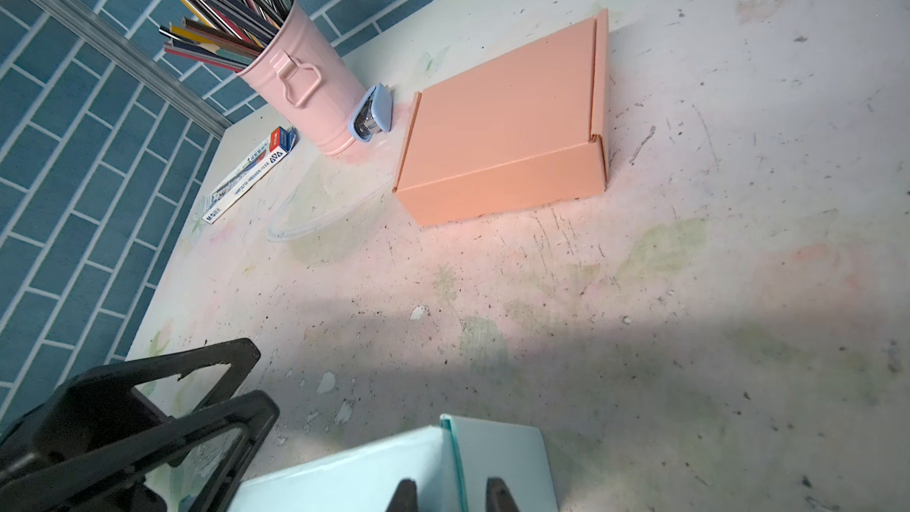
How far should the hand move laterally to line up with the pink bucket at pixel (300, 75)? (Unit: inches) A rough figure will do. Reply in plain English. Looks like 6 inches left.
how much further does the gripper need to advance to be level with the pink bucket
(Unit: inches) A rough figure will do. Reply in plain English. Looks like 14 inches.
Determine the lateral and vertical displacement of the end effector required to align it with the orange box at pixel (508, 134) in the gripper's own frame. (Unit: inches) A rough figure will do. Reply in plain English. Move the gripper 2 inches right and 3 inches up.
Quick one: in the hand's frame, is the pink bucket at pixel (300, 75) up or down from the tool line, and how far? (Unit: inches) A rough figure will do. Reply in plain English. Move the gripper 5 inches up.
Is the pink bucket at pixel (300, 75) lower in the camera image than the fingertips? No.
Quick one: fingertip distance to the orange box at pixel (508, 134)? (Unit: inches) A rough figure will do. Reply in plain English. Close to 8 inches.
